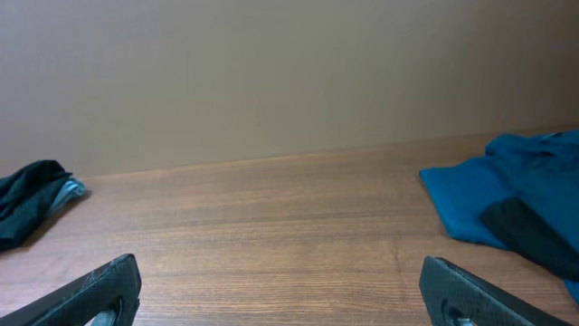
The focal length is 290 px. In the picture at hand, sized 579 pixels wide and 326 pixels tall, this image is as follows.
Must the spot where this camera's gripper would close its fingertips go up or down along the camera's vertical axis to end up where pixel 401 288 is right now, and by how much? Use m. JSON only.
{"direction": "down", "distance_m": 0.094}

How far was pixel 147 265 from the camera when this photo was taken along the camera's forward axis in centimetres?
38.9

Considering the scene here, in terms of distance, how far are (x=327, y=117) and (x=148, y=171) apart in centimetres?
42.7

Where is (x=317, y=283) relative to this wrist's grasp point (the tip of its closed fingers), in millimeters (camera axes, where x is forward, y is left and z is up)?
(224, -33, -98)

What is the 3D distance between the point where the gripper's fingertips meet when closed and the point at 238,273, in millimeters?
282

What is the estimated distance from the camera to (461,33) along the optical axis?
19.43 inches

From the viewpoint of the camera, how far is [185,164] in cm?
67.1

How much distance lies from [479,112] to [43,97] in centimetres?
88.8

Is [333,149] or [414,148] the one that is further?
[333,149]

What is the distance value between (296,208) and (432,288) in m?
0.37

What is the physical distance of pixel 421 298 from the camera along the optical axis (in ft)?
0.93

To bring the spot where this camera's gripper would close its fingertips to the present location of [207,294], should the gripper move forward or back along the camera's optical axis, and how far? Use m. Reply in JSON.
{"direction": "forward", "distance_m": 0.234}

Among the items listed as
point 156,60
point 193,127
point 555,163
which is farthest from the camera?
point 193,127

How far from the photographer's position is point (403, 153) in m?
0.56

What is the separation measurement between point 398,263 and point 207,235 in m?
0.26

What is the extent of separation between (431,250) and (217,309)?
0.25 m

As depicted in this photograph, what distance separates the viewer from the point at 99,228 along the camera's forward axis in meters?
0.49

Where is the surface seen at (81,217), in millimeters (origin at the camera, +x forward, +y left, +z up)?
(536, 378, -103)

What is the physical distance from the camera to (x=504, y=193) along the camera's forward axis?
0.38m

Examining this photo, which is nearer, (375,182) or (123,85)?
(375,182)

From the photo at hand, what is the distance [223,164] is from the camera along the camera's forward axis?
64.4 centimetres

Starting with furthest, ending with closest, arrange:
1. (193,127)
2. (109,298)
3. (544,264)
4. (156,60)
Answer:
1. (193,127)
2. (156,60)
3. (544,264)
4. (109,298)

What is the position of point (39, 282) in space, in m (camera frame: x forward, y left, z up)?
(0.394, 0.336, -0.163)

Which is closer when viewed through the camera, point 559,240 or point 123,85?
point 559,240

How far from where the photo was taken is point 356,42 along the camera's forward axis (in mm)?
514

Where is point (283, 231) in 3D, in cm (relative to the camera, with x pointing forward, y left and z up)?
(40.9, 0.4, -9.7)

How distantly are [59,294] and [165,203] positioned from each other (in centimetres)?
50.0
